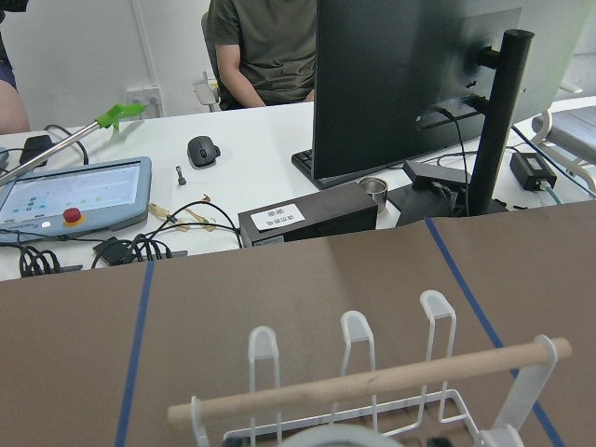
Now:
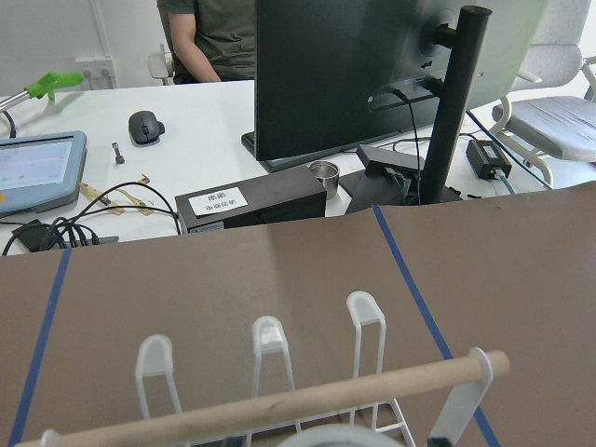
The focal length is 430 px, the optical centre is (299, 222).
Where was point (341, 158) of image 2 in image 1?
[387, 174]
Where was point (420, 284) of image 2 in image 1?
[475, 289]
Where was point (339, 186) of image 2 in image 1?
[387, 201]
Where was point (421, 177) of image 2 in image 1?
[468, 190]
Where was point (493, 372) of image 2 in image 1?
[557, 354]
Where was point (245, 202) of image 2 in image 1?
[302, 217]
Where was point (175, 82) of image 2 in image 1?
[221, 107]
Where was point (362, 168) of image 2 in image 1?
[409, 182]
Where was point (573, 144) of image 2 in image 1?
out of view
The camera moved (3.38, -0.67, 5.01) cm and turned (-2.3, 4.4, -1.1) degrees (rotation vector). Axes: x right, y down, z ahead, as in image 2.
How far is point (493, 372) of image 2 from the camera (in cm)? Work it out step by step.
In image 1: (557, 354)
Lens distortion: small
With the camera's turn undone = (557, 354) rotated by (2.3, -4.4, 1.1) degrees = (509, 335)
Shift in y = 335 - 372 = -37 px
Pixels from centre = 335 - 222 = 113 px
Depth = (focal length * move down - pixels from centre * move ahead) / shift = (430 * (-0.67) - 113 * 5.01) / (-37) = (-288.1 - 566.13) / (-37) = -854.23 / (-37) = 23.1 cm
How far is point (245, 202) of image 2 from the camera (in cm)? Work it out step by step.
In image 1: (302, 217)
Lens distortion: small
With the camera's turn undone = (302, 217) rotated by (2.3, -4.4, 1.1) degrees = (269, 199)
Shift in x = 269 - 245 = 24 px
Pixels from centre = 269 - 299 = -30 px
Depth = (focal length * move right - pixels from centre * move ahead) / shift = (430 * 3.38 - (-30) * 5.01) / 24 = (1453.4 - (-150.3)) / 24 = 1603.7 / 24 = 66.8 cm
